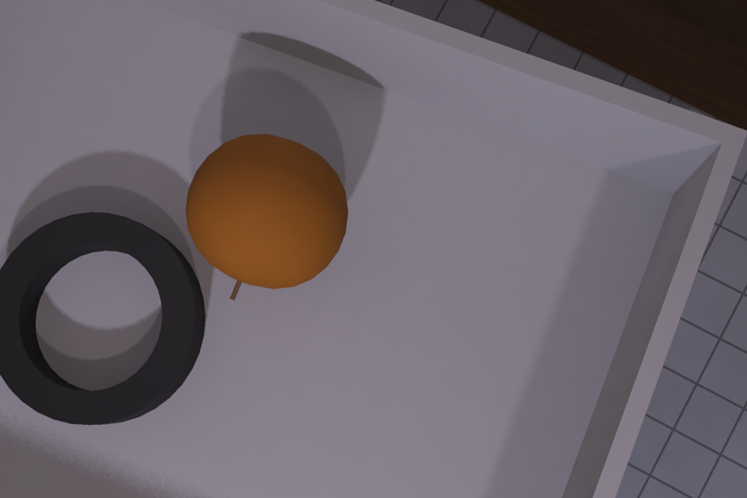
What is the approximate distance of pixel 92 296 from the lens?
24.63 inches

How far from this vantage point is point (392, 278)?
614 mm

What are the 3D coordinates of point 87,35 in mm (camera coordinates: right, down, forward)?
(-160, -119, 647)

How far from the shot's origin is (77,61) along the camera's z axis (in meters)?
0.65

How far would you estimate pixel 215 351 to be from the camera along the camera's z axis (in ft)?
2.02

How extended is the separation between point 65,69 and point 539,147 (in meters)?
0.27

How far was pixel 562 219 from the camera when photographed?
611 mm

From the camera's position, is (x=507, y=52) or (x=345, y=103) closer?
(x=507, y=52)

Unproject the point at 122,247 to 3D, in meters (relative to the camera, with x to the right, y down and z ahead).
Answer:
(-0.131, -0.001, 0.603)

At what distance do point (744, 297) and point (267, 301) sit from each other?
250mm

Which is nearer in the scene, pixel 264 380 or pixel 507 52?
pixel 507 52

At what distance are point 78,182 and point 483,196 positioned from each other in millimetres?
222

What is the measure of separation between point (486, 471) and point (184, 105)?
0.26 metres

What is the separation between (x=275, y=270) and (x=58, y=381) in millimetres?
141

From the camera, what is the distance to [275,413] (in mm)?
609

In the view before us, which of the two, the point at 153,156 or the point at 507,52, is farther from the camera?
the point at 153,156

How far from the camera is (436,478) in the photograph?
598mm

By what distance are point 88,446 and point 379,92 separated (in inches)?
9.66

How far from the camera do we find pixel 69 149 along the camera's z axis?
2.094ft

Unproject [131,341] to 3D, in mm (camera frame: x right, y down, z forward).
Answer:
(-130, 50, 621)

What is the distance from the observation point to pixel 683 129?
1.627 feet
